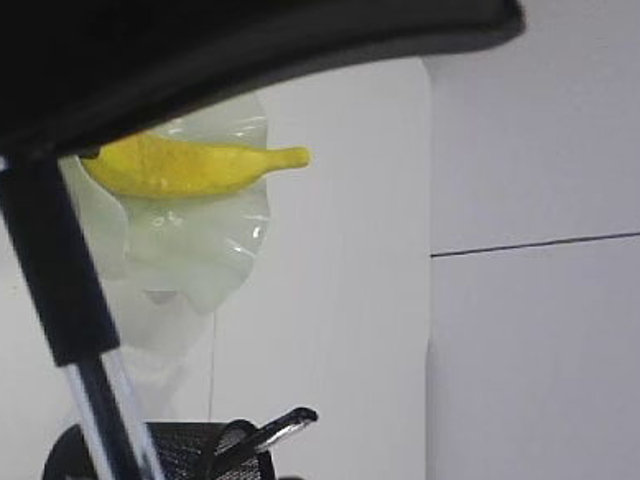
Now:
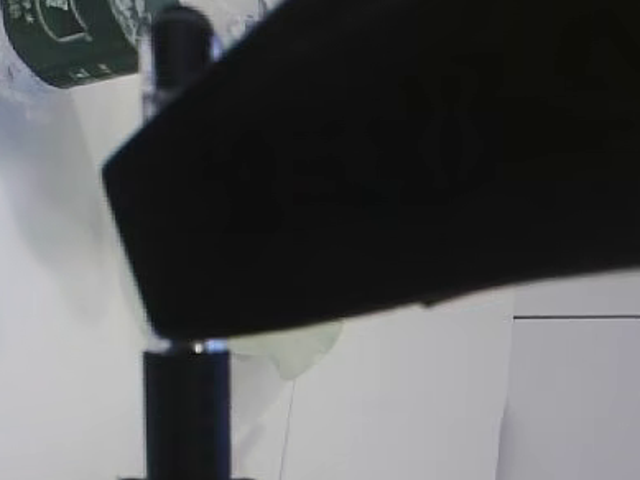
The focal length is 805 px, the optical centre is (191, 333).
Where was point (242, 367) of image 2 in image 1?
[161, 311]
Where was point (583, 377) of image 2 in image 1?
[499, 306]
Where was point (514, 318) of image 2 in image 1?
[431, 256]
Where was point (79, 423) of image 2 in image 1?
[1, 368]
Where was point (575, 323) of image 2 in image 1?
[488, 255]
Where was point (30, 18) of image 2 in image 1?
out of view
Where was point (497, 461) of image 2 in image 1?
[427, 393]
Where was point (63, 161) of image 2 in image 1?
out of view
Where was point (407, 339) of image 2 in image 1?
[326, 280]
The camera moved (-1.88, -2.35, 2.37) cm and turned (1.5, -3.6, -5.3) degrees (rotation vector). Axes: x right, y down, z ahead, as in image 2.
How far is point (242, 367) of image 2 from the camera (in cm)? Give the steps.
Same point in image 1: (161, 311)
Lens distortion: small
Corrected for the turn = (161, 311) rotated by (-1.5, 3.6, 5.3) degrees = (213, 332)
Disparity in y = 332 - 367 = -35 px
Pixels from centre = 332 - 333 = -1 px
Depth = (focal length * move down - pixels from centre * move ahead) / disparity = (805 * (-2.35) - (-1) * 2.37) / (-35) = (-1891.75 - (-2.37)) / (-35) = -1889.38 / (-35) = 54.0 cm
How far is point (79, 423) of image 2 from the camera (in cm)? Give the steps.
Same point in image 1: (1, 368)
Lens distortion: small
Corrected for the turn = (1, 368) rotated by (-1.5, 3.6, 5.3) degrees = (50, 373)
Disparity in y = 373 - 423 = -50 px
Pixels from centre = 373 - 333 = 40 px
Depth = (focal length * move down - pixels from centre * move ahead) / disparity = (805 * (-2.35) - 40 * 2.37) / (-50) = (-1891.75 - 94.8) / (-50) = -1986.55 / (-50) = 39.7 cm
